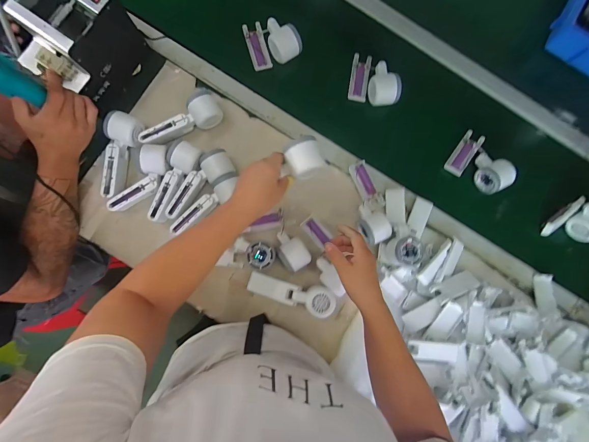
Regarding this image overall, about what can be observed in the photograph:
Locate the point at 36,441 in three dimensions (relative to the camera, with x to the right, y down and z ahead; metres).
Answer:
(-0.155, 0.132, 0.172)

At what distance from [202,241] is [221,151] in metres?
0.260

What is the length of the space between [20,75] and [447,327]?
0.831m

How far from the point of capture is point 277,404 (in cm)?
25.0

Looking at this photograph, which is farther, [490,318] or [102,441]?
[490,318]

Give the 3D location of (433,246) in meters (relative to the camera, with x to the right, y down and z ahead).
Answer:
(0.294, 0.053, 0.606)

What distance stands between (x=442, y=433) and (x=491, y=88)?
865 mm

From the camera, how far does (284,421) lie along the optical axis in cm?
23.6

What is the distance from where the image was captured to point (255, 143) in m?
0.580

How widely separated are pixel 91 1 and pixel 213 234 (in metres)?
0.444

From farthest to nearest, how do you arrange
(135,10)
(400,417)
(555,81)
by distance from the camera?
(135,10) > (555,81) > (400,417)

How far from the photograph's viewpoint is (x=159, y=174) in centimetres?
56.5

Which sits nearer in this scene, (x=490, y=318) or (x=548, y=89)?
(x=490, y=318)

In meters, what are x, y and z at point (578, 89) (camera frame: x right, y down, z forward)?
(0.718, -0.331, 0.722)

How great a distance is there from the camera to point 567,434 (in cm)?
57.7

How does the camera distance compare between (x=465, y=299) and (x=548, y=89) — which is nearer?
(x=465, y=299)

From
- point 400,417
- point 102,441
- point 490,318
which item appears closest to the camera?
point 102,441

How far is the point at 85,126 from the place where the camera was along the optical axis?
51.0cm

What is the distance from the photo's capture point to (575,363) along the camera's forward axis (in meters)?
0.638

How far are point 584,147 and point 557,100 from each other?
0.184 meters

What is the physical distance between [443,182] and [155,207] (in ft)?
2.184

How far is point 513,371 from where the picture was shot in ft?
1.838

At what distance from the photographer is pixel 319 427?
0.794 ft
